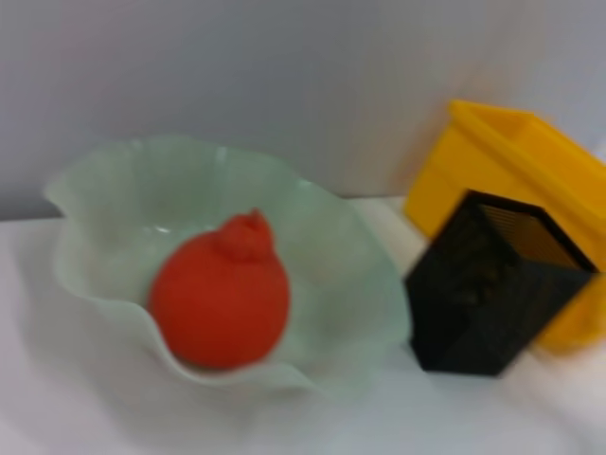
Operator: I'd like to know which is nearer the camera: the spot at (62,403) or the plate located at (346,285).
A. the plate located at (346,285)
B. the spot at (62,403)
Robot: B
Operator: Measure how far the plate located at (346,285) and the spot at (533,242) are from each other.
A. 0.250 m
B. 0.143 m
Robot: B
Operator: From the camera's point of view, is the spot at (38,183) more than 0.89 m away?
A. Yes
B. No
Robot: B
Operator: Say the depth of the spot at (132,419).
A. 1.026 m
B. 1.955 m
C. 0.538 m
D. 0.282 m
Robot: D
